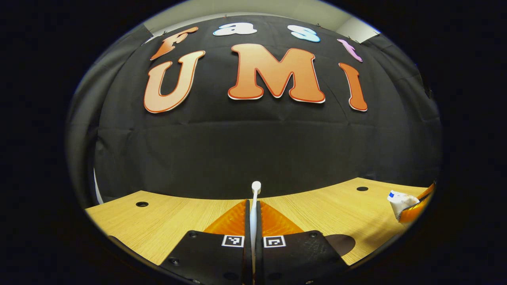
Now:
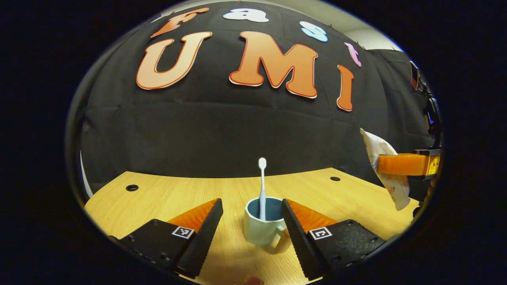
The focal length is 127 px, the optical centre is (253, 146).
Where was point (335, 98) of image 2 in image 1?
[346, 99]
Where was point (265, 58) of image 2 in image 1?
[261, 68]
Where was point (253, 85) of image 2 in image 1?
[254, 98]
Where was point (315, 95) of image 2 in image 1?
[323, 100]
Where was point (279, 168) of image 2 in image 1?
[298, 185]
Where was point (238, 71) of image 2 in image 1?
[236, 86]
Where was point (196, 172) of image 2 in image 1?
[207, 192]
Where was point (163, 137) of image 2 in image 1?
[173, 158]
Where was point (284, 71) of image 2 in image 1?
[283, 78]
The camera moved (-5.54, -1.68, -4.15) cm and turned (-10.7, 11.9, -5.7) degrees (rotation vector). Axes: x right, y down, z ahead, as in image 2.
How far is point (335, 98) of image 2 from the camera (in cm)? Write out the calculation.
Same point in image 1: (346, 99)
Lens distortion: too large to triangulate
Depth: about 52.9 cm
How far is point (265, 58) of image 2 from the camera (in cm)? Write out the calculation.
Same point in image 1: (261, 68)
Lens distortion: too large to triangulate
Depth: about 37.5 cm
